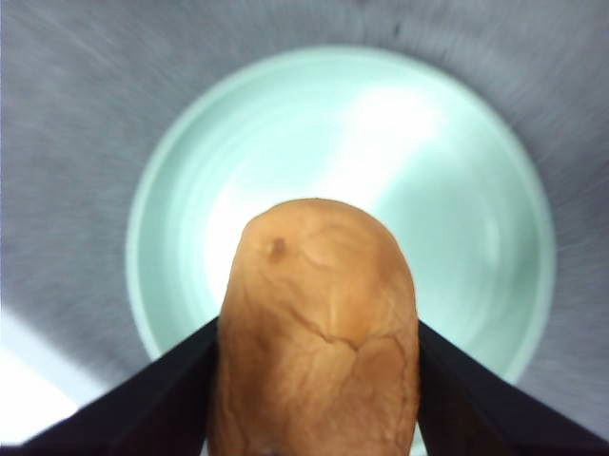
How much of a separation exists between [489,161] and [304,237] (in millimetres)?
151

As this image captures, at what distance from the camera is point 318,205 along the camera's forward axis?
0.10 metres

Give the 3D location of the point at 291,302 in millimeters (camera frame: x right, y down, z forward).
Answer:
(-4, 15, 86)

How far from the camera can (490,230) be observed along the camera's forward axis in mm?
216

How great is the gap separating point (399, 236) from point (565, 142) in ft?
0.32

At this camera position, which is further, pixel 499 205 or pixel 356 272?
pixel 499 205

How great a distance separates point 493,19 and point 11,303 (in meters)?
0.30

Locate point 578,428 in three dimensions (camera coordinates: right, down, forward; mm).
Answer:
(41, 32, 67)

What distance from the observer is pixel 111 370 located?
23.5 cm

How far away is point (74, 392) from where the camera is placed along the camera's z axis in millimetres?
236

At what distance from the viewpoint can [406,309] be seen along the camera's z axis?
9.6 cm

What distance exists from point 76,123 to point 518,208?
0.772ft

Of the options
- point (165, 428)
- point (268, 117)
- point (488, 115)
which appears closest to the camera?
point (165, 428)

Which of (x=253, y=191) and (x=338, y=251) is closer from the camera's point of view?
(x=338, y=251)

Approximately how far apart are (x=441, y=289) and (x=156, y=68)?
7.56 inches

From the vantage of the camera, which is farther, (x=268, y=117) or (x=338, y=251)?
(x=268, y=117)

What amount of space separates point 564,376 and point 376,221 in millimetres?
183

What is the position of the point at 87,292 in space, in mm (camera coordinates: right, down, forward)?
(-123, 36, 236)

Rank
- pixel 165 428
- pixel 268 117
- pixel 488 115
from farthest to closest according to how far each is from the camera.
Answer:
pixel 268 117 → pixel 488 115 → pixel 165 428

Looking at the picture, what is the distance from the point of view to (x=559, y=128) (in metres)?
0.22

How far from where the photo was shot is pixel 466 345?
219 millimetres

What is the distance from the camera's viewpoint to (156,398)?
0.07 m

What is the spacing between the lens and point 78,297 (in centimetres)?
23.7
